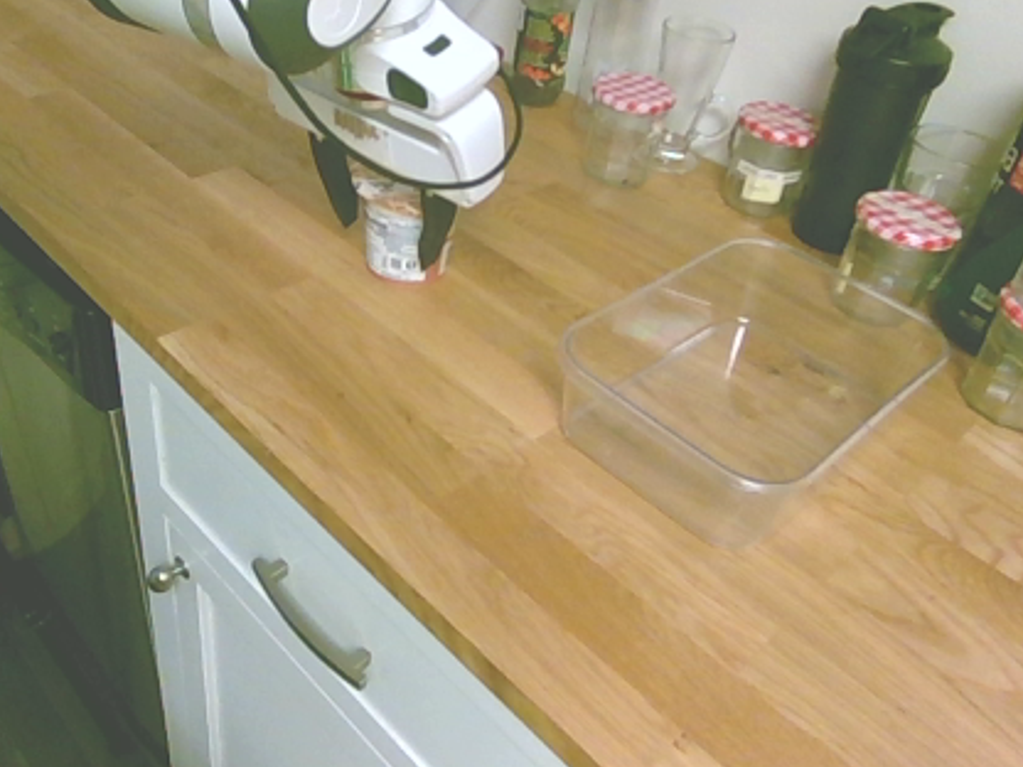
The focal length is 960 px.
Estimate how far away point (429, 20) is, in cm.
61.7
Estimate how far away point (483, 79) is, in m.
0.62
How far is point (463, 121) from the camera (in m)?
0.62
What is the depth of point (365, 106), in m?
0.67
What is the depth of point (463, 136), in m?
0.62
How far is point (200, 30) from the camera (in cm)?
52.5
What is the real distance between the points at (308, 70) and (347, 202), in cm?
25.4
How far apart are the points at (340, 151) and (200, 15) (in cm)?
23.7
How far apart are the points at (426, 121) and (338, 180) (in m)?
0.16
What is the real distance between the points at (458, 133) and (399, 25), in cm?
7.6
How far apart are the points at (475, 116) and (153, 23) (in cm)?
20.5
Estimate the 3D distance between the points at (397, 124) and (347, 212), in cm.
14.4
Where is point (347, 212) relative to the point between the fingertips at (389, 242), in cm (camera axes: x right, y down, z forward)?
-3.4, -2.4, 0.3
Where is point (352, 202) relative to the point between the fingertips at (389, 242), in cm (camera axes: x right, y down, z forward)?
-3.0, -3.2, 0.2
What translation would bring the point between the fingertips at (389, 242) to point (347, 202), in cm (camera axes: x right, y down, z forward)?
-3.4, -3.2, -0.4
